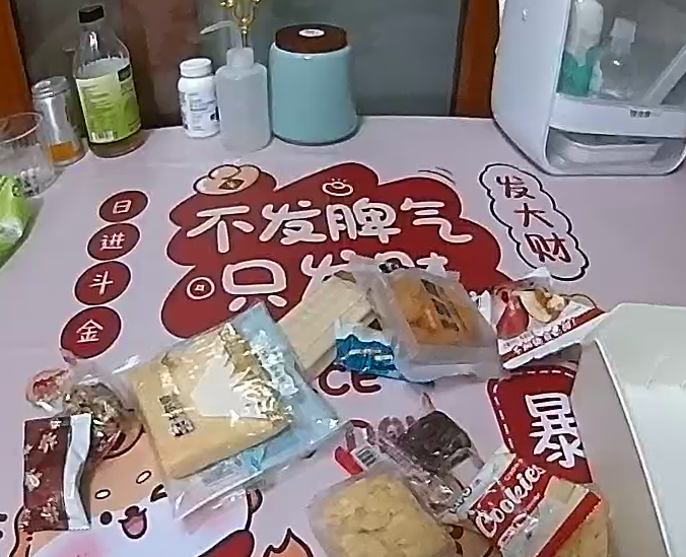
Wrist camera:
[request] distance point [220, 148] and point [61, 122]
Answer in millimeters.
[reply] 213 mm
[request] What depth would a depth sensor at the camera report for point [550, 55]? Answer in millimeters.
[reply] 660 mm
[request] Which is at less depth: point [219, 111] or point [435, 229]?
[reply] point [435, 229]
[request] Which is nearer to us in this shot, point [61, 122] or point [247, 488]?
[reply] point [247, 488]
[request] Depth estimate for point [401, 76], please. Answer in millimeters.
[reply] 886 mm
[request] What depth would a depth sensor at the camera report for point [220, 148]? Answer in millimeters.
[reply] 789 mm
[request] Estimate, in the real 3D scene, the distance from point [401, 76] to point [247, 488]. Answer in millimeters.
[reply] 671 mm
